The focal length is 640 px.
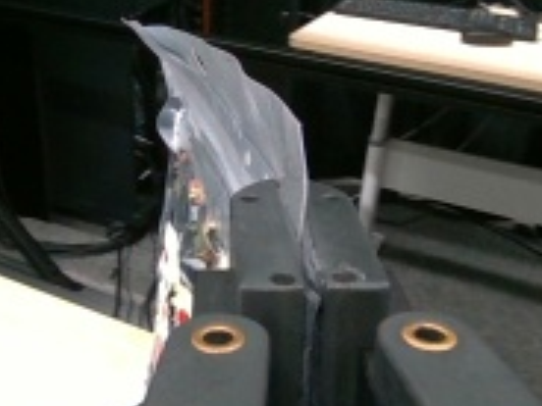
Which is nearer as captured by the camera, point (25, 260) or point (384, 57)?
point (384, 57)

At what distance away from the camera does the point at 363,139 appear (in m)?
2.147

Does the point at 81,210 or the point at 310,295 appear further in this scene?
the point at 81,210

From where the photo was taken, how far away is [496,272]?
1937 mm

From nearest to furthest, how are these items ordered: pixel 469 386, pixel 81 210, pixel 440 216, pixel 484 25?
pixel 469 386 → pixel 484 25 → pixel 81 210 → pixel 440 216

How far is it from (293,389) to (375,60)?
1.143m

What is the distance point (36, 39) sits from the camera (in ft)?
4.938

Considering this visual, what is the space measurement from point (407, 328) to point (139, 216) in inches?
72.75

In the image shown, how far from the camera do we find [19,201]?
1.713m

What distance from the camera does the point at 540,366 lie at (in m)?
1.590

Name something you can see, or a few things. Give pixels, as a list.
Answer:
- bag (222, 151)

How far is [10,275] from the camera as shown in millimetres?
1714

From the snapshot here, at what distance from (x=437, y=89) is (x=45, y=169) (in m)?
1.149

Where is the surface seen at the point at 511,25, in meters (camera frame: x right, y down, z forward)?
(0.509, -0.381, 1.386)

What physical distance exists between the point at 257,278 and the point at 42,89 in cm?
169.0

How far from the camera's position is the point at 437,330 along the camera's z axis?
7.3 cm

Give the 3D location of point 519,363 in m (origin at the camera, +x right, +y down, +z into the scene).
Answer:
(0.600, 0.389, 1.597)

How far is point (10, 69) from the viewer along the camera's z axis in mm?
1488
